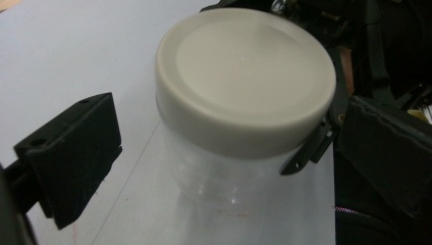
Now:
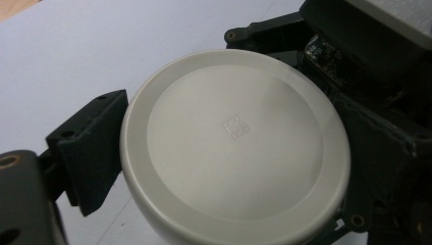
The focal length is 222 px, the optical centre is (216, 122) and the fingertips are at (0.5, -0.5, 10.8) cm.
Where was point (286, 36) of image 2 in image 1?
[249, 1]
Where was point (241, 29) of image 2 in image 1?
[213, 5]
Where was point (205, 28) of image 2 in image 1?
[169, 25]
